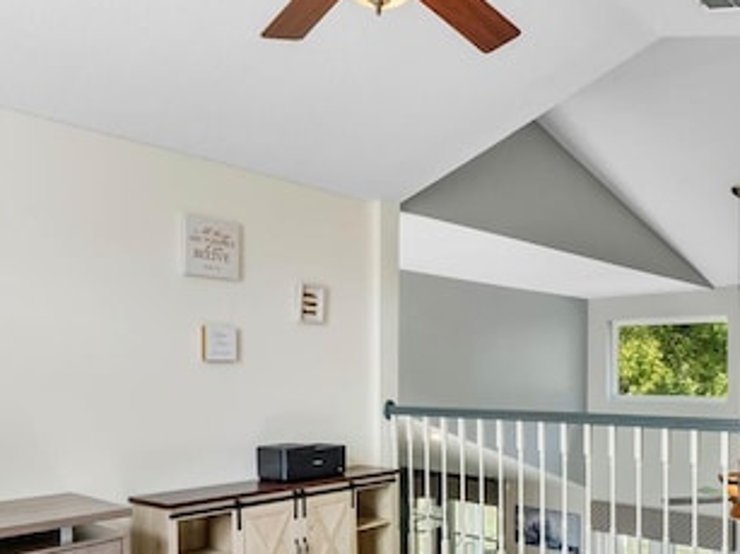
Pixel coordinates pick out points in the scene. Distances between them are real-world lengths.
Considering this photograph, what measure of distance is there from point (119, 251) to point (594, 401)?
6.42 metres

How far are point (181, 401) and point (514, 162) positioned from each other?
9.84 feet

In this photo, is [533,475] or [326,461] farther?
[533,475]

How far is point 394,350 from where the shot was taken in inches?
185

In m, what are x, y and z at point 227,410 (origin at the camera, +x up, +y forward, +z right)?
(-0.71, 3.95, -0.72)

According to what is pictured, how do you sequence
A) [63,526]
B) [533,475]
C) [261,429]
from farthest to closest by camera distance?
[533,475] → [261,429] → [63,526]

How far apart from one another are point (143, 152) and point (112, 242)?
1.51 ft

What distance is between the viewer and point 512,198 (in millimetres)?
5489

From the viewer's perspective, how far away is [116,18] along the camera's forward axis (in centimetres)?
305

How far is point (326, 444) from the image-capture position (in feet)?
13.8

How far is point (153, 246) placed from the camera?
374 cm

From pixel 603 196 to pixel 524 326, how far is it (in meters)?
2.33

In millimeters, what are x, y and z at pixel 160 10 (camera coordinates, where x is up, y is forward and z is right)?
(976, 3052, -756)

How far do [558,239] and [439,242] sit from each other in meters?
0.94

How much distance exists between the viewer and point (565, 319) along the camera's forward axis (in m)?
8.56

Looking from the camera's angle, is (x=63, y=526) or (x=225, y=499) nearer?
(x=63, y=526)

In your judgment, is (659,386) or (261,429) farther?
(659,386)

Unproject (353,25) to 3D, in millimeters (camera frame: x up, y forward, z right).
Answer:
(1041, 3294, -46)

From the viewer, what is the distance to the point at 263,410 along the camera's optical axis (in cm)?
411

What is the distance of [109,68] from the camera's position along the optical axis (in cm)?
327

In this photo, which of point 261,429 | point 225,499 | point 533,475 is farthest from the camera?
point 533,475

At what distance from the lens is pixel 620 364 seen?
850cm

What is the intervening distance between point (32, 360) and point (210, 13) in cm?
160
